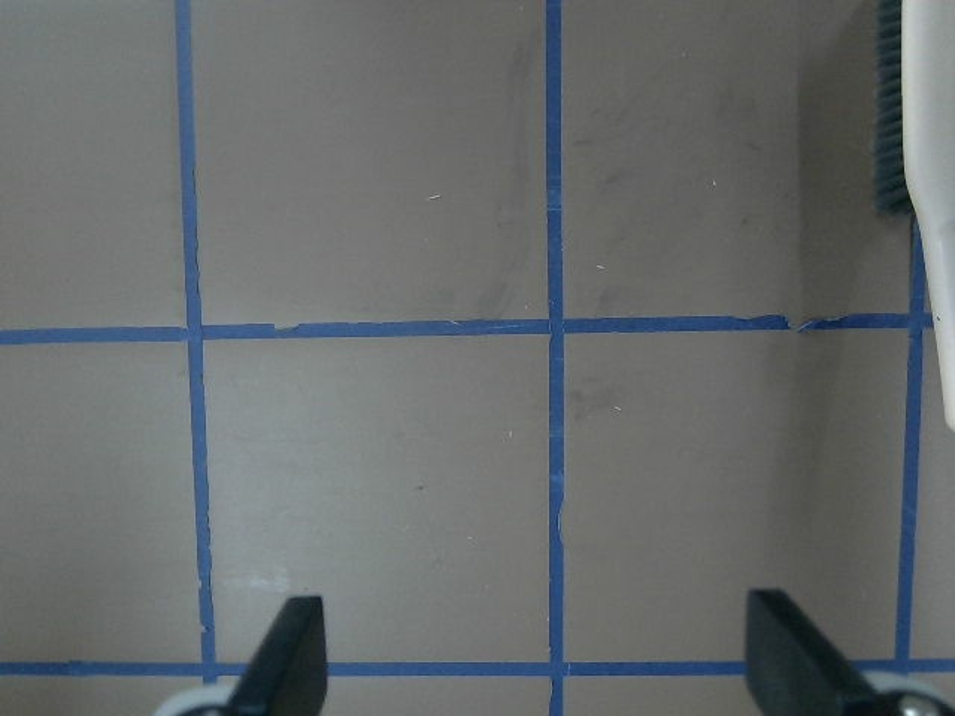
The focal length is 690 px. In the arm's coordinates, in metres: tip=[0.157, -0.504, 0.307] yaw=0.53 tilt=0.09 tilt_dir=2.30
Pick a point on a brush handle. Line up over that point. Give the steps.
Brush handle: at (930, 142)
Going straight down, the gripper lands at: (511, 439)
Error right in the picture ~ 0.240 m
Error up in the picture ~ 0.174 m
Picture right, in the arm's axes = (cos(yaw), sin(yaw)) = (cos(0.53), sin(0.53)) = (0.863, 0.506)
Picture up, in the arm's axes = (-sin(yaw), cos(yaw)) = (-0.506, 0.863)
Move = error right * picture right + error up * picture up = 0.240 * (0.863, 0.506) + 0.174 * (-0.506, 0.863) = (0.119, 0.272) m
Target = tip + move = (0.157, -0.504) + (0.119, 0.272) = (0.276, -0.232) m
Distance to move = sqrt(0.119**2 + 0.272**2) = 0.297 m
Lined up to begin with (within 0.02 m)? 0.297 >= 0.02, so no
